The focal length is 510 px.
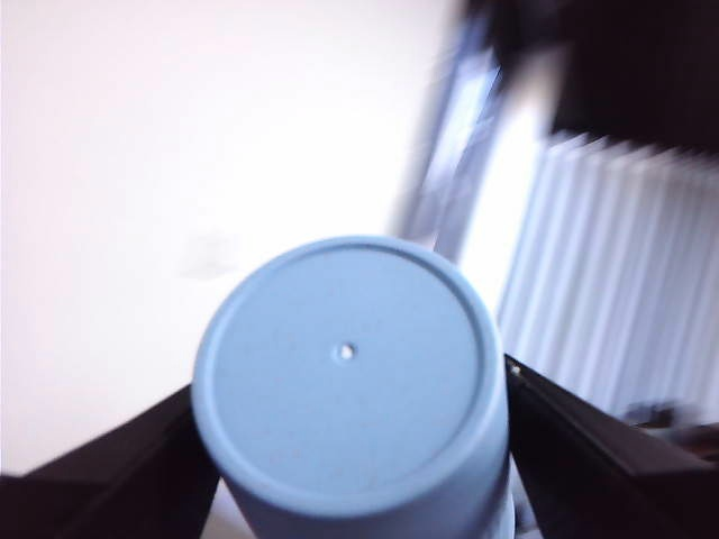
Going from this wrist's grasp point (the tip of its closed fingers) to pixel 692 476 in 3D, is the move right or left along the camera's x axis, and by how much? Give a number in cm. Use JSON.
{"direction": "right", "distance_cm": 4.3}

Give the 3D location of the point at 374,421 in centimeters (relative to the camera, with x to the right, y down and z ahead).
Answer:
(0.1, 2.6, 8.8)

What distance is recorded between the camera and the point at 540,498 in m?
0.106

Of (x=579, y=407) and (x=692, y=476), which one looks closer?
(x=692, y=476)

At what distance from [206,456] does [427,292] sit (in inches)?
2.29

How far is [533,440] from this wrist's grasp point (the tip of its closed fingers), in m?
0.044

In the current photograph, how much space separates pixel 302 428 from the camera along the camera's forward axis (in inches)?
3.47

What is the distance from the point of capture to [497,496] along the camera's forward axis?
101mm

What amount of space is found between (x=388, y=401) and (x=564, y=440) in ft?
0.113

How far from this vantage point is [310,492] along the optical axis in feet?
0.267

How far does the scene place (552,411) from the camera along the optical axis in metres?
0.100

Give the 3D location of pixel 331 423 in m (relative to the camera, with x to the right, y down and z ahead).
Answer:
(-0.006, 0.027, 0.088)

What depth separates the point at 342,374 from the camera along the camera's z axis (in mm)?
94

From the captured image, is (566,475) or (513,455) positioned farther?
(513,455)

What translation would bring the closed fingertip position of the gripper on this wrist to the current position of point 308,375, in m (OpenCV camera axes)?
(-0.011, -0.007, -0.039)

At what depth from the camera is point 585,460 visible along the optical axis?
8.9 centimetres

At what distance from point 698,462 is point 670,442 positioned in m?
0.626

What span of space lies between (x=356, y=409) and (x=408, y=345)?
1.6cm

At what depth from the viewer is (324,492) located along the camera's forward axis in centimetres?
8.1

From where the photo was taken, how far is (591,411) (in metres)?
0.098

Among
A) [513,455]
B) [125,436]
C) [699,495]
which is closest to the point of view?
[699,495]

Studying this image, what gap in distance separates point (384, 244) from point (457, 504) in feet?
0.169

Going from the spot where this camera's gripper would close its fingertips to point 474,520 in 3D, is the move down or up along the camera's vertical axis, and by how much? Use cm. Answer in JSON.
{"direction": "down", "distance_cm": 1.9}

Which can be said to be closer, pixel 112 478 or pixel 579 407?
pixel 112 478

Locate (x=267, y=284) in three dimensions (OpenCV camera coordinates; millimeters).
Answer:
(-21, 3, 106)

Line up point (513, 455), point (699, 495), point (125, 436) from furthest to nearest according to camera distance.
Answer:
point (513, 455)
point (125, 436)
point (699, 495)
